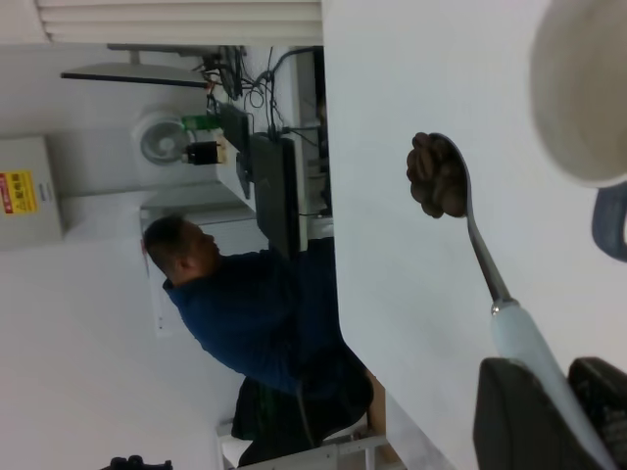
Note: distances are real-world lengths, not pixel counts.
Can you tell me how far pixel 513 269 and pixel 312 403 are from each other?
6.216 ft

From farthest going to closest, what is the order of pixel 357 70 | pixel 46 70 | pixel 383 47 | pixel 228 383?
pixel 228 383 > pixel 46 70 > pixel 357 70 > pixel 383 47

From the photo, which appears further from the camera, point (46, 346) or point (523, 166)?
point (46, 346)

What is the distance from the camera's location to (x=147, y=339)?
320.1 centimetres

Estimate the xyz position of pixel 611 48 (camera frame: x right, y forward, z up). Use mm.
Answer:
(103, 203, 65)

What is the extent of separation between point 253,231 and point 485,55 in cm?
264.3

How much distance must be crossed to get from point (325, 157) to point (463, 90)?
81.1 centimetres

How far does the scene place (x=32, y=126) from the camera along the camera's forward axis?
2.771 metres

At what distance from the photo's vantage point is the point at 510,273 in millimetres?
423

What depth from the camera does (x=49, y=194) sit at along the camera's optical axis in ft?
9.361

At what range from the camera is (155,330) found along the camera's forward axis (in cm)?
319.0

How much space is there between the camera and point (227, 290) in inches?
75.83

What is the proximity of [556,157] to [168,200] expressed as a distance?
114.87 inches

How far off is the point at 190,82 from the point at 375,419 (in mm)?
1473

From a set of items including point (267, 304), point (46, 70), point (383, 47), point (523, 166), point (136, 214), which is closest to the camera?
point (523, 166)

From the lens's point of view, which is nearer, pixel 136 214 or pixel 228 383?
pixel 136 214

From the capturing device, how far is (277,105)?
4.387 ft

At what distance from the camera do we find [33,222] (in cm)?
286.9

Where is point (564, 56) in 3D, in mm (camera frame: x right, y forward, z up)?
(95, 224, 69)

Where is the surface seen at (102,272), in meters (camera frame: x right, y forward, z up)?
(-1.045, 3.042, -0.165)

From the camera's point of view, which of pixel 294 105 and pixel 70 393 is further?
pixel 70 393

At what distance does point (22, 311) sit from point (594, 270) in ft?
10.175

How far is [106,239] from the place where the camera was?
3006 mm
